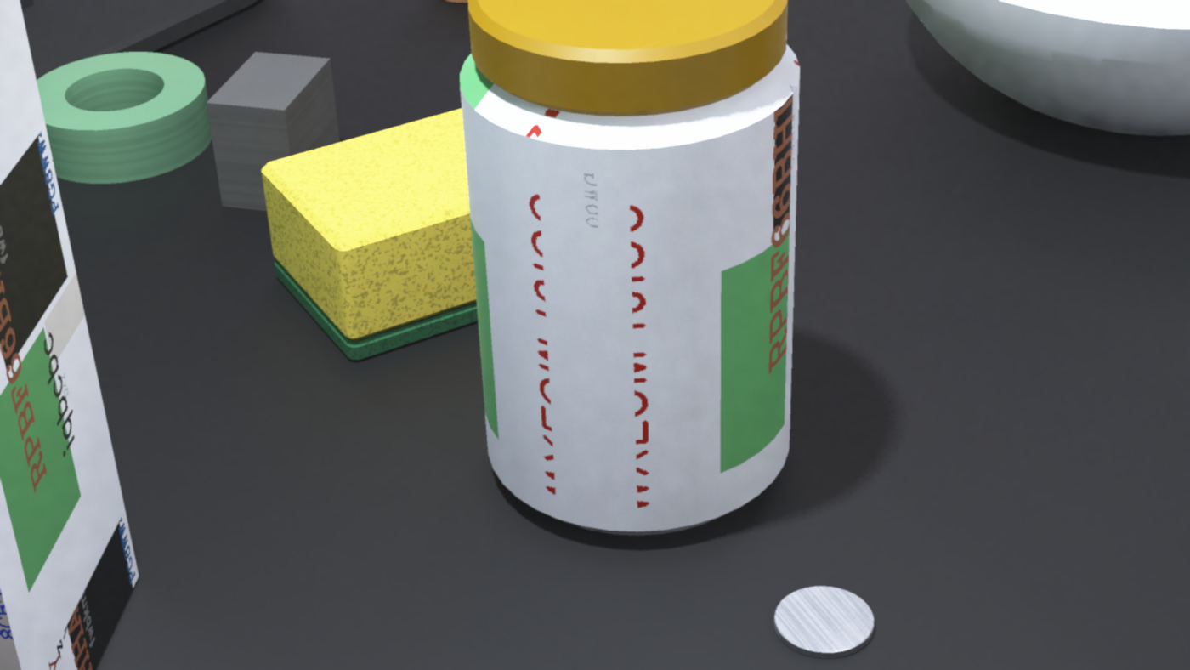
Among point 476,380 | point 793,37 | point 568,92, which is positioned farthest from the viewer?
point 793,37

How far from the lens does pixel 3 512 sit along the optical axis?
37.6 cm

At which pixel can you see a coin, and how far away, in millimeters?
(824, 621), 431 millimeters

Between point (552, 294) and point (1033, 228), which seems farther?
point (1033, 228)

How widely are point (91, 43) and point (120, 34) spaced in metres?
0.011

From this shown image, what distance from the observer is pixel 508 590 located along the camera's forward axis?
447 mm

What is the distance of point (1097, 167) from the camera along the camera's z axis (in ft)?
1.995

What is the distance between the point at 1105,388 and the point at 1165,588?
80 millimetres

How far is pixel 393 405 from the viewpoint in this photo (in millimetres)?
511

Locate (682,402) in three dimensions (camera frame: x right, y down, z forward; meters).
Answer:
(0.020, 0.015, 0.435)

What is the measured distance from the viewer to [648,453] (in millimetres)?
442

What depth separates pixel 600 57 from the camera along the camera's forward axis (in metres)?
0.393

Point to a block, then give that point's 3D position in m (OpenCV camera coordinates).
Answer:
(269, 121), at (-0.098, -0.064, 0.583)

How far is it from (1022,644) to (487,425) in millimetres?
137

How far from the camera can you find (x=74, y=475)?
41.2 centimetres

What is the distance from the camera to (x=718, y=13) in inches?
16.00

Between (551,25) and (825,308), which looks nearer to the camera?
(551,25)

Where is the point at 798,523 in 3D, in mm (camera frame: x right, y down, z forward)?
(49, 45, 464)

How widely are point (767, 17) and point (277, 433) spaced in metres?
0.178
